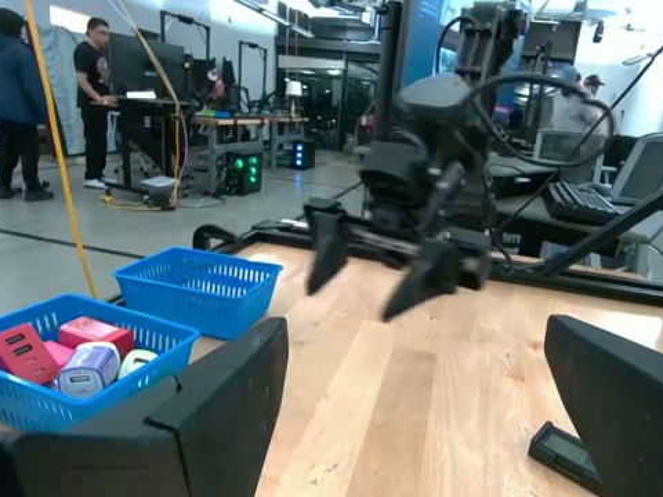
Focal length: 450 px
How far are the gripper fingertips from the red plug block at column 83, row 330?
Around 36.2 cm
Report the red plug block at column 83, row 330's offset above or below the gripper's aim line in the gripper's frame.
Down by 13.0 cm
